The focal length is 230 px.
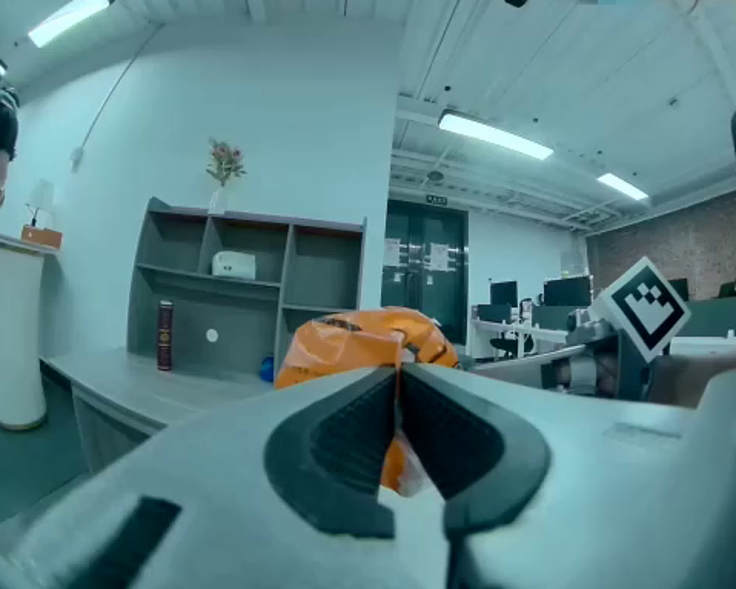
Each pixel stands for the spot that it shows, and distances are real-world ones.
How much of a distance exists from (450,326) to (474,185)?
2.41 metres

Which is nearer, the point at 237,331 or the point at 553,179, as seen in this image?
the point at 237,331

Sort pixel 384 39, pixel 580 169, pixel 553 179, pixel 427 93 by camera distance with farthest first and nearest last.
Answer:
1. pixel 553 179
2. pixel 580 169
3. pixel 427 93
4. pixel 384 39

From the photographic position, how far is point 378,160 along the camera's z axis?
0.94m

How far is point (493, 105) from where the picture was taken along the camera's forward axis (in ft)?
5.28

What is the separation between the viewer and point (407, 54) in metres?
1.25

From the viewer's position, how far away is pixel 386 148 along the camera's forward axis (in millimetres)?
942

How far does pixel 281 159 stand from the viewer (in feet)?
2.89

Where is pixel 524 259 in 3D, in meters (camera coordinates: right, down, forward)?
(3.070, -0.613, 3.935)

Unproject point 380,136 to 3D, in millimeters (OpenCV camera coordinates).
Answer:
(49, -748, 939)

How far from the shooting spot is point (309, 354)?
0.13 m

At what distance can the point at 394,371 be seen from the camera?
4.46 inches

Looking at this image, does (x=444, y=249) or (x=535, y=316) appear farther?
(x=444, y=249)

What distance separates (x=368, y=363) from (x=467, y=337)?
13.393 feet

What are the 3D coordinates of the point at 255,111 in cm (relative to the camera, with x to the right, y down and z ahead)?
(-57.2, -86.3, 86.4)

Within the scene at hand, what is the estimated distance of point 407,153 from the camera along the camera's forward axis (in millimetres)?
2435

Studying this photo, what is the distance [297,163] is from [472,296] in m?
3.66

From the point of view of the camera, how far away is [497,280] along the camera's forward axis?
386.3cm

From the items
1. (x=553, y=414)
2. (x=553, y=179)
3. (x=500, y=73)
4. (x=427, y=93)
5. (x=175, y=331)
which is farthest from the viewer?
(x=553, y=179)

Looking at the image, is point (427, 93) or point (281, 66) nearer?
point (281, 66)

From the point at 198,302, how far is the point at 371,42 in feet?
5.71

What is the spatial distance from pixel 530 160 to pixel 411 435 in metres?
3.56

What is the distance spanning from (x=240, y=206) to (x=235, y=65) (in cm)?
94.4
